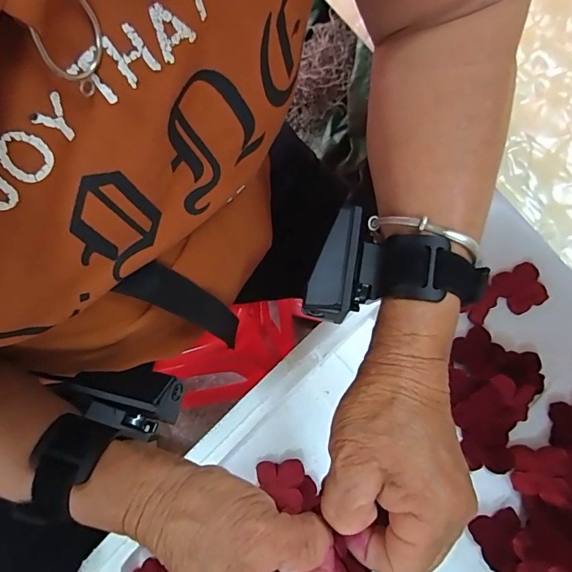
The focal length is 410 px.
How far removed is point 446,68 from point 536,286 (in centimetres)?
32.2

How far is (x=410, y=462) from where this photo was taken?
187mm

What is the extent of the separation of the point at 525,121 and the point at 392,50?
112mm

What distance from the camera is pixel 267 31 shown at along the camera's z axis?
17.4cm

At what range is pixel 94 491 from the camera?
0.21 m

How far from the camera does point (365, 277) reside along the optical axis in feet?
0.79

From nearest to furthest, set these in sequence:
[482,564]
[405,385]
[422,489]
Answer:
[422,489], [405,385], [482,564]

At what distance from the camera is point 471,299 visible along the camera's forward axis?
22.6cm

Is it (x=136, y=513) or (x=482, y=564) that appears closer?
(x=136, y=513)

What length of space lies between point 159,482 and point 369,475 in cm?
10.8

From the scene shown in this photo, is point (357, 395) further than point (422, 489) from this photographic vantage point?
Yes

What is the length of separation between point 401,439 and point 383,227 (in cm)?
11.7

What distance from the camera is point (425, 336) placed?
21.1 centimetres

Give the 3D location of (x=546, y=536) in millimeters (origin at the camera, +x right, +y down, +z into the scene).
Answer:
(240, 230, 374)

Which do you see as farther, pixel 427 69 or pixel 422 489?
pixel 427 69

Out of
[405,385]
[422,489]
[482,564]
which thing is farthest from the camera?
[482,564]

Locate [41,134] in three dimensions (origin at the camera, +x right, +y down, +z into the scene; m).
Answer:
(-0.086, -0.054, 0.147)

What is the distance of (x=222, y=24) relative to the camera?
0.16 m

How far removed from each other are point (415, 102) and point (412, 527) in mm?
209

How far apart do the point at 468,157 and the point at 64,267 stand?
0.21m

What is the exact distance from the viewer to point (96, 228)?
184 mm

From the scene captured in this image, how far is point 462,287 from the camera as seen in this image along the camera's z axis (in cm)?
22.1

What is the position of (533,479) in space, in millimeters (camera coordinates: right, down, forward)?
(236, 184, 388)
